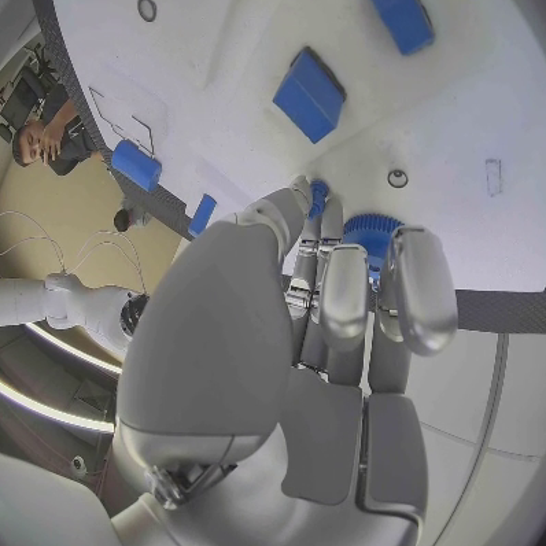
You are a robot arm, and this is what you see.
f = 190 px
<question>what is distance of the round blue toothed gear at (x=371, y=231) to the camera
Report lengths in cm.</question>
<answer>Approx. 11.3 cm.</answer>
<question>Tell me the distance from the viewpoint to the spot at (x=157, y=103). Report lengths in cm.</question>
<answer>Approx. 9.6 cm.</answer>
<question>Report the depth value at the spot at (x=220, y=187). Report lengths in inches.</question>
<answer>Approx. 6.2 in.</answer>
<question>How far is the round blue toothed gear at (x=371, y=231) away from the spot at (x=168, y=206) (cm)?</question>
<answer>Approx. 39.8 cm.</answer>
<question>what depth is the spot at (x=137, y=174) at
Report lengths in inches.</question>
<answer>Approx. 6.7 in.</answer>
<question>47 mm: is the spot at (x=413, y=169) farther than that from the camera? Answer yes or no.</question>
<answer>Yes.</answer>
